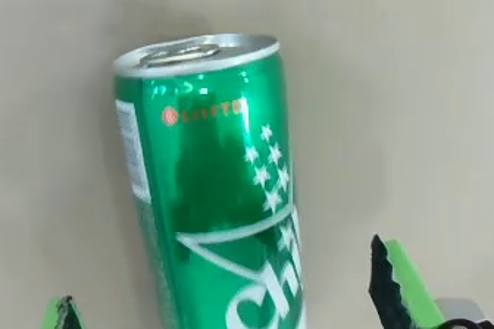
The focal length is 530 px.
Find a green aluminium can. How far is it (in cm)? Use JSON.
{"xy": [200, 99], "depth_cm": 13.6}
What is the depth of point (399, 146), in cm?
20.9
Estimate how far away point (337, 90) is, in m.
0.197
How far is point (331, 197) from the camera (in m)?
0.210
